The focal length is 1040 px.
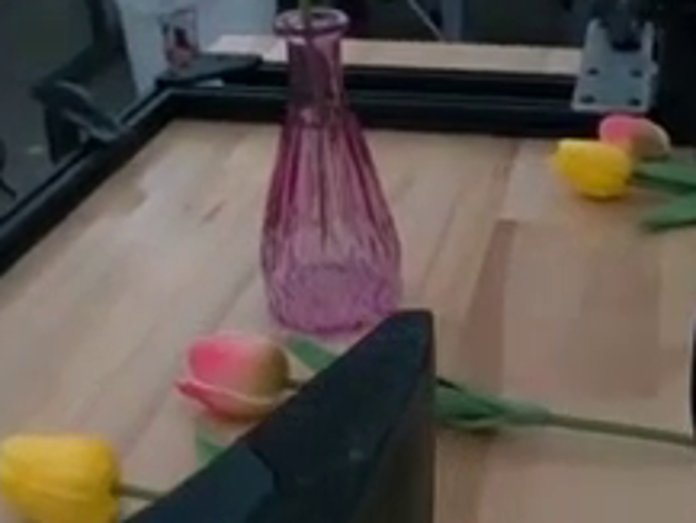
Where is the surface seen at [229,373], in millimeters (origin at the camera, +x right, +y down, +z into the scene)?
(-48, 46, 448)

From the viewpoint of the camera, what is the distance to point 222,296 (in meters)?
0.542

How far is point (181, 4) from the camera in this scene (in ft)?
8.251

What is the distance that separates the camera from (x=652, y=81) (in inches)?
27.55

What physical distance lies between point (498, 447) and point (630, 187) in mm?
245

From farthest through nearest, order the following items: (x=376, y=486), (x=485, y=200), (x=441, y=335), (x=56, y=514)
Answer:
(x=485, y=200), (x=441, y=335), (x=56, y=514), (x=376, y=486)

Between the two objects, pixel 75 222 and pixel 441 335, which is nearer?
pixel 441 335

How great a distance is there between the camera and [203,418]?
457 millimetres

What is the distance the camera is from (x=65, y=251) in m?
0.596

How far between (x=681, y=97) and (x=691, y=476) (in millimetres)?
324

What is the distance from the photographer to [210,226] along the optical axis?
0.610 meters

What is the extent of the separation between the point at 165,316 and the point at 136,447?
0.100m

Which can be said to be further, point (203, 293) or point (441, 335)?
point (203, 293)

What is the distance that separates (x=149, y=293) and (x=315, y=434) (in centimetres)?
48.4

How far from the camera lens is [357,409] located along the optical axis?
82 millimetres

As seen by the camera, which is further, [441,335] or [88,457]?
[441,335]

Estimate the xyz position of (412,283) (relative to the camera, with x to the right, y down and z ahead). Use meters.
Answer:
(0.034, 0.011, 0.536)

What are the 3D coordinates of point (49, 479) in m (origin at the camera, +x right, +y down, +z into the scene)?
(-0.105, 0.077, 0.395)

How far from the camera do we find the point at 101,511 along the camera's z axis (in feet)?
1.322

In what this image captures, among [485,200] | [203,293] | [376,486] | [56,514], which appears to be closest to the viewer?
[376,486]

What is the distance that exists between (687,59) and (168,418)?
0.392 metres

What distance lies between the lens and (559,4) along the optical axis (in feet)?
10.566

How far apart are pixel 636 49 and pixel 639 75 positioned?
0.041 m
